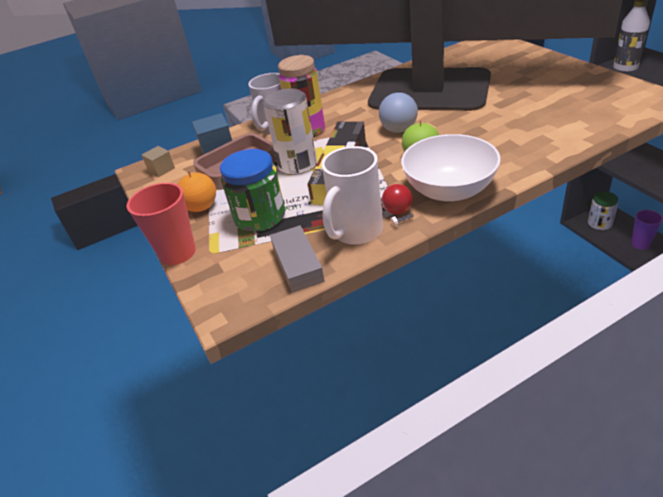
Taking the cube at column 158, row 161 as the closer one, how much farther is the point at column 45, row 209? About 1.502 m further away.
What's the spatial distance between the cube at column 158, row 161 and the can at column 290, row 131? roughly 0.254 m
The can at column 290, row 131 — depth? Maybe 0.821 m.
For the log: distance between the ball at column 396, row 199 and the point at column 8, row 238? The distance is about 2.129 m.
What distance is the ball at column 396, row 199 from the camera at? 0.732 m from the camera.
